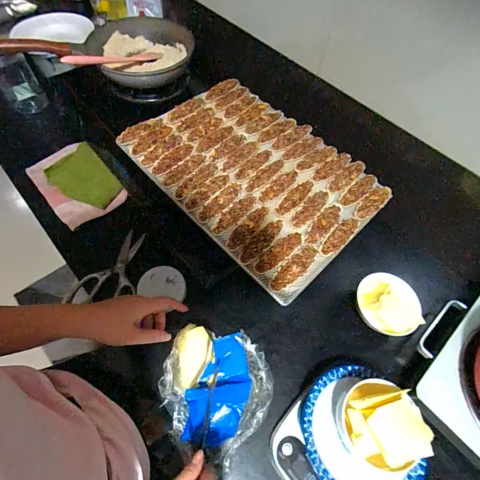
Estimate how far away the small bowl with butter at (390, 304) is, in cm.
51.5
